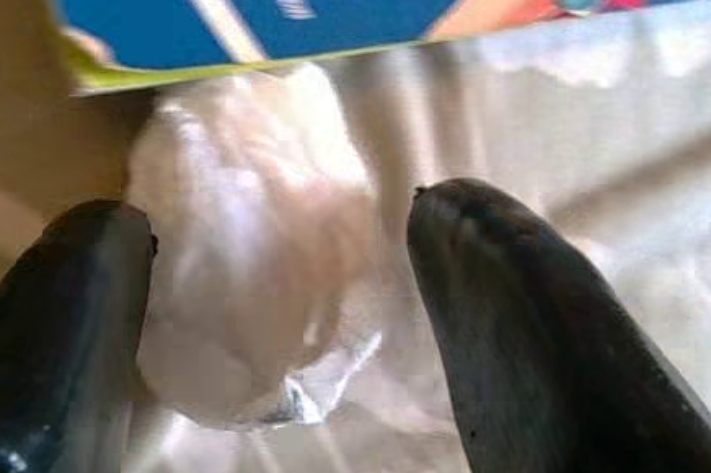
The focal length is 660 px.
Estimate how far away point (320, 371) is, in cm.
10.3
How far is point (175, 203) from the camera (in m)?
0.099
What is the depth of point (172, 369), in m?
0.108
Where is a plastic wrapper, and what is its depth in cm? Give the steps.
Pixel: (250, 181)
Edge pixels: (157, 256), (378, 239)
Apparent size = √((378 − 157)² + (256 − 239)²) = 222 px
Physical size ≈ 3.6 cm
Distance from the camera = focal length × physical size ÷ apparent size = 660 × 3.6 ÷ 222 = 10.7 cm
